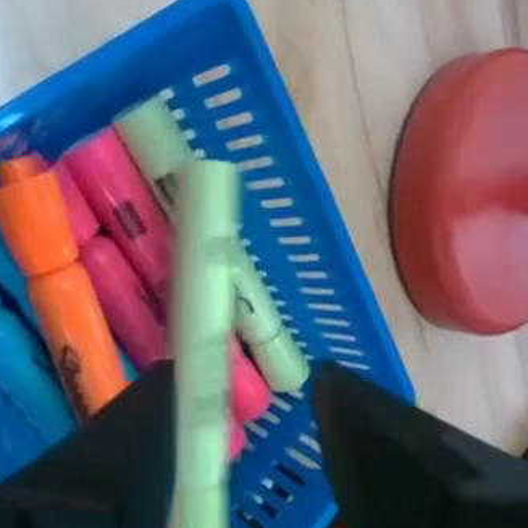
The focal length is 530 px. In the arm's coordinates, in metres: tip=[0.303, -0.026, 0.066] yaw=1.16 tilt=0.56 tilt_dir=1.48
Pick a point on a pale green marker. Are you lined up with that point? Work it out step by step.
Pale green marker: at (205, 236)
Where the gripper would land: (132, 318)
Gap right in the picture ~ 0.014 m
Gap up in the picture ~ 0.026 m
Picture right, in the arm's axes = (cos(yaw), sin(yaw)) = (cos(1.16), sin(1.16)) = (0.399, 0.917)
Picture up, in the arm's axes = (-sin(yaw), cos(yaw)) = (-0.917, 0.399)
Move = gap right * picture right + gap up * picture up = 0.014 * (0.399, 0.917) + 0.026 * (-0.917, 0.399) = (-0.018, 0.023) m
Goal = tip + move = (0.303, -0.026) + (-0.018, 0.023) = (0.285, -0.003) m
Distance to move = sqrt((-0.018)**2 + 0.023**2) = 0.029 m
Lined up (within 0.02 m)? 0.029 >= 0.02, so no
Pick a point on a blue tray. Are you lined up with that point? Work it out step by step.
Blue tray: at (304, 236)
Where the gripper would land: (132, 318)
Gap right in the picture ~ 0.051 m
Gap up in the picture ~ 0.024 m
Picture right, in the arm's axes = (cos(yaw), sin(yaw)) = (cos(1.16), sin(1.16)) = (0.399, 0.917)
Picture up, in the arm's axes = (-sin(yaw), cos(yaw)) = (-0.917, 0.399)
Move = gap right * picture right + gap up * picture up = 0.051 * (0.399, 0.917) + 0.024 * (-0.917, 0.399) = (-0.002, 0.056) m
Goal = tip + move = (0.303, -0.026) + (-0.002, 0.056) = (0.301, 0.030) m
Distance to move = sqrt((-0.002)**2 + 0.056**2) = 0.056 m
Lined up (within 0.02 m)? 0.056 >= 0.02, so no
